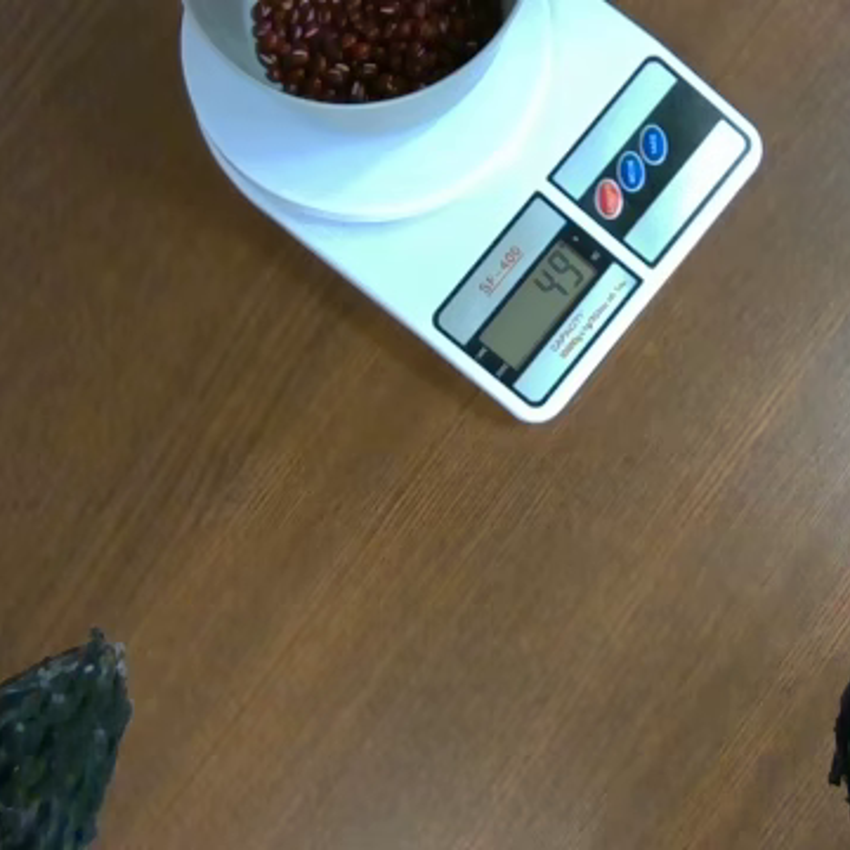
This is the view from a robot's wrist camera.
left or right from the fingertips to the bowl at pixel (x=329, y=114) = left
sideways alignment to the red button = right: 4.7 cm
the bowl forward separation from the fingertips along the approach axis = 19.6 cm
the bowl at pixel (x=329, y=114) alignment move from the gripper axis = left: 5.3 cm; up: 5.4 cm
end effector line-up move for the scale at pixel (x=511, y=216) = right: 0.6 cm; up: 1.3 cm
